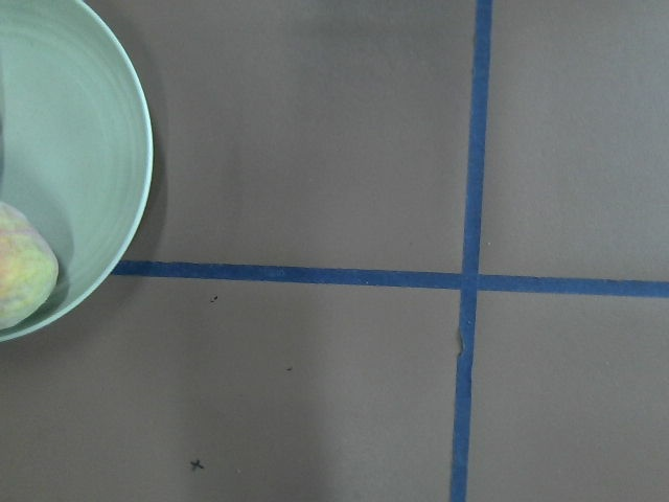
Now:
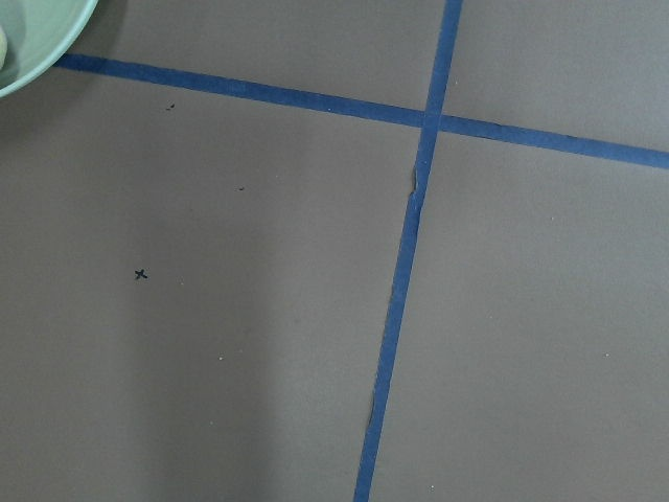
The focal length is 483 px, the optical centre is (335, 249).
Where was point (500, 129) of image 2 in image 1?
[539, 281]
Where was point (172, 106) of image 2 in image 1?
[216, 297]
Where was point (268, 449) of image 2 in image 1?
out of view
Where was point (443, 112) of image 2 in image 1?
[480, 272]
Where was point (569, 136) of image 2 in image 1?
[610, 280]
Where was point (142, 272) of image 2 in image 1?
[198, 462]
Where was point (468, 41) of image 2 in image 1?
[495, 202]
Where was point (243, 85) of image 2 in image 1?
[281, 270]
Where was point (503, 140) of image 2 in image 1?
[544, 292]
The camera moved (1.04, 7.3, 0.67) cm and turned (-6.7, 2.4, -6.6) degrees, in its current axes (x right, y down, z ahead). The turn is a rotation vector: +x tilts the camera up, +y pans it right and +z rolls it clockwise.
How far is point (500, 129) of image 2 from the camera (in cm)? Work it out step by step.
Same point in image 1: (539, 281)
Lens distortion: small
Without the rotation = (539, 281) rotated by (6.7, -2.4, 6.6) degrees = (513, 246)
Disparity in y = 246 - 129 = 117 px
Pixels from centre = 246 - 249 = -3 px
Depth = (focal length * move down - pixels from centre * move ahead) / disparity = (483 * 7.3 - (-3) * 0.67) / 117 = (3525.9 - (-2.01)) / 117 = 3527.91 / 117 = 30.2 cm
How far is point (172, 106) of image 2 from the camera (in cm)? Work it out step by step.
Same point in image 1: (216, 297)
Lens distortion: small
Without the rotation = (216, 297) rotated by (6.7, -2.4, 6.6) degrees = (193, 225)
Disparity in y = 225 - 106 = 119 px
Pixels from centre = 225 - 249 = -24 px
Depth = (focal length * move down - pixels from centre * move ahead) / disparity = (483 * 7.3 - (-24) * 0.67) / 119 = (3525.9 - (-16.08)) / 119 = 3541.98 / 119 = 29.8 cm
